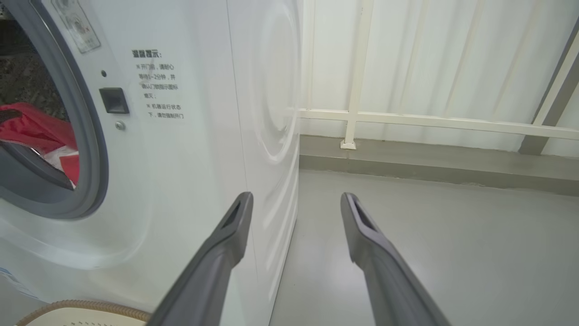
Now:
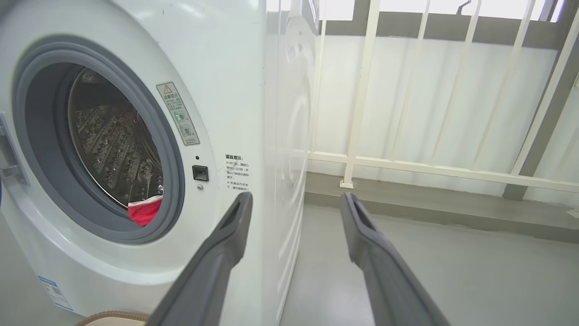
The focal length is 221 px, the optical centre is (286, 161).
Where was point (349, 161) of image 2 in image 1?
[351, 117]
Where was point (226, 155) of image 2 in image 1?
[133, 52]
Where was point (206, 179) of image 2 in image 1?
[125, 110]
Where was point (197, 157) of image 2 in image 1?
[103, 73]
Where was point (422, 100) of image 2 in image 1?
[434, 40]
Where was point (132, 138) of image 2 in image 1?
hidden
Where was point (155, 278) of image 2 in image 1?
[105, 260]
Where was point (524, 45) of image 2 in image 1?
out of view
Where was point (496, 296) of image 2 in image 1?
[520, 258]
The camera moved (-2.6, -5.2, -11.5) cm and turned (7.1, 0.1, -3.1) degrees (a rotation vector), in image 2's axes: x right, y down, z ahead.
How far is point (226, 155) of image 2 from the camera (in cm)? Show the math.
Same point in image 1: (133, 52)
Lens distortion: small
Corrected for the turn = (133, 52) rotated by (-7.1, -0.1, 3.1) degrees = (146, 77)
Disparity in x = 146 - 226 = -80 px
Pixels from centre = 146 - 286 = -140 px
Depth = (focal length * move right - pixels from centre * move ahead) / disparity = (221 * (-2.6) - (-140) * (-11.5)) / (-80) = (-574.6 - 1610) / (-80) = -2184.6 / (-80) = 27.3 cm
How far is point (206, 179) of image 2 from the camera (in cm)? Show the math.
Same point in image 1: (125, 110)
Lens distortion: small
Corrected for the turn = (125, 110) rotated by (-7.1, -0.1, 3.1) degrees = (130, 130)
Disparity in x = 130 - 206 = -76 px
Pixels from centre = 130 - 286 = -156 px
Depth = (focal length * move right - pixels from centre * move ahead) / disparity = (221 * (-2.6) - (-156) * (-11.5)) / (-76) = (-574.6 - 1794) / (-76) = -2368.6 / (-76) = 31.2 cm
